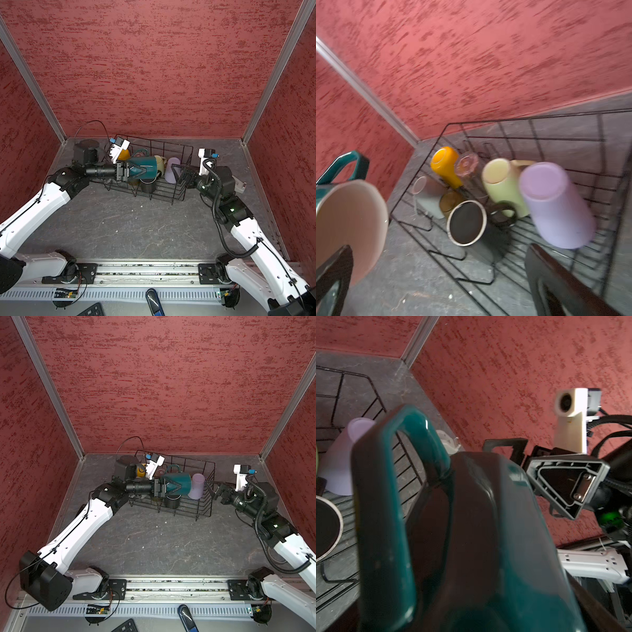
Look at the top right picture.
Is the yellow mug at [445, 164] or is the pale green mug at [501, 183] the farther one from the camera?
yellow mug
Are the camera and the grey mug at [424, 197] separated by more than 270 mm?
Yes.
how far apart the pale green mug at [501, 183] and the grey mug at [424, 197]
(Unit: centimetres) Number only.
20.4
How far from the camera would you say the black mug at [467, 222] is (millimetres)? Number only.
326
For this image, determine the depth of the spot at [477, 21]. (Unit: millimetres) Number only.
438
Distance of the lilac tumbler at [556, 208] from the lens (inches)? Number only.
10.3
